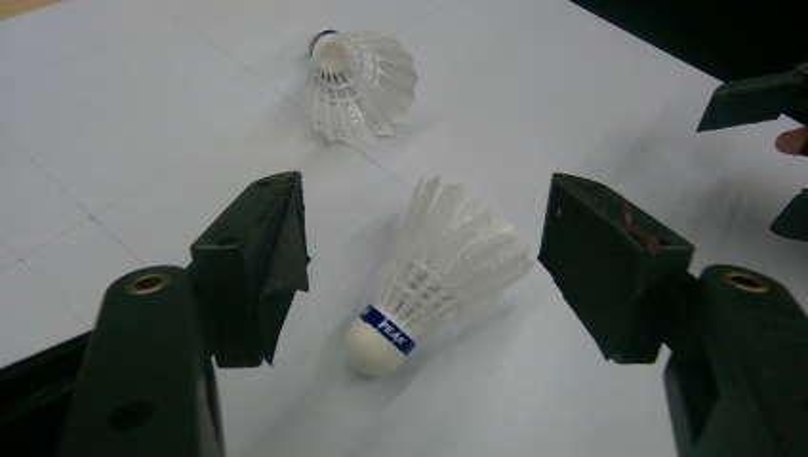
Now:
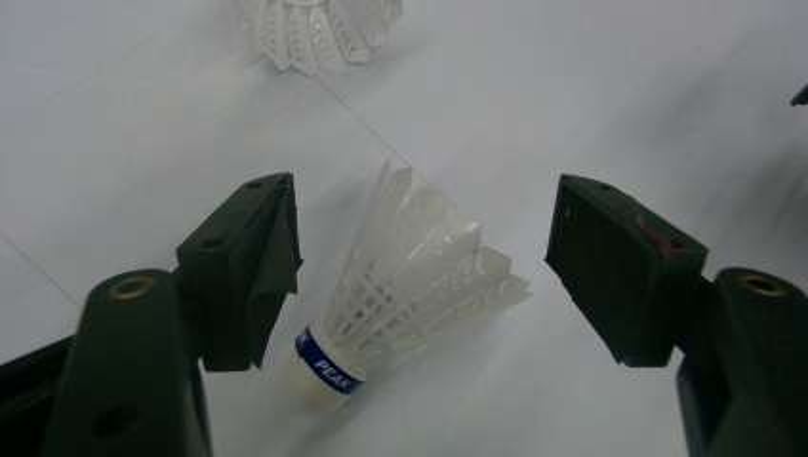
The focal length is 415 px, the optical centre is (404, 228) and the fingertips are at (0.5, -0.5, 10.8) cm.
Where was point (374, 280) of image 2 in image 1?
[419, 256]
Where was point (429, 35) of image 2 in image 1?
[435, 116]
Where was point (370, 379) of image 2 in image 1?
[419, 350]
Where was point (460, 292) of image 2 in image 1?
[482, 254]
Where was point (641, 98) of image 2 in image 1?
[599, 150]
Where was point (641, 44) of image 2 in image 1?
[592, 114]
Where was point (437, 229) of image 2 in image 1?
[461, 209]
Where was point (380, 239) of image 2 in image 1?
[419, 228]
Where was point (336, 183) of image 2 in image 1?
[376, 216]
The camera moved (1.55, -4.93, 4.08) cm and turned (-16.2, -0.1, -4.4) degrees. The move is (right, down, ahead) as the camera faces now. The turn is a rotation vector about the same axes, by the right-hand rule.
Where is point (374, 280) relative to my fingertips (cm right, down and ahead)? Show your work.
In image 1: (419, 256)
Lens distortion: small
Without the rotation = (419, 256) rotated by (16.2, 0.1, 4.4) degrees = (422, 138)
Shift in y = 138 - 280 = -142 px
Pixels from centre = 138 - 228 = -90 px
Depth = (focal length · move down - pixels from centre · move ahead) / shift = (415 · (-4.93) - (-90) · 4.08) / (-142) = (-2045.95 - (-367.2)) / (-142) = -1678.75 / (-142) = 11.8 cm
Right of the camera = (x - centre x) · depth / focal length = (374 - 404) · 11.8 / 415 = -0.9 cm
Down from the camera = (y - centre y) · depth / focal length = (280 - 228) · 11.8 / 415 = 1.5 cm
From the fingertips = (right, down, depth) - fingertips = (-0.9, 1.5, 11.8) - (0.5, -0.5, 10.8) = (-1.4, 2.0, 1.0) cm
Between the fingers? no
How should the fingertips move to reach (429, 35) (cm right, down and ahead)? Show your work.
In image 1: (435, 116)
Lens distortion: small
Without the rotation = (435, 116) rotated by (16.2, 0.1, 4.4) degrees = (454, -21)
Shift in y = -21 - 35 = -56 px
Pixels from centre = -21 - 228 = -249 px
Depth = (focal length · move down - pixels from centre · move ahead) / shift = (415 · (-4.93) - (-249) · 4.08) / (-56) = (-2045.95 - (-1015.92)) / (-56) = -1030.03 / (-56) = 18.4 cm
Right of the camera = (x - centre x) · depth / focal length = (429 - 404) · 18.4 / 415 = 1.1 cm
Down from the camera = (y - centre y) · depth / focal length = (35 - 228) · 18.4 / 415 = -8.6 cm
From the fingertips = (right, down, depth) - fingertips = (1.1, -8.6, 18.4) - (0.5, -0.5, 10.8) = (0.6, -8.1, 7.6) cm
Between the fingers? no
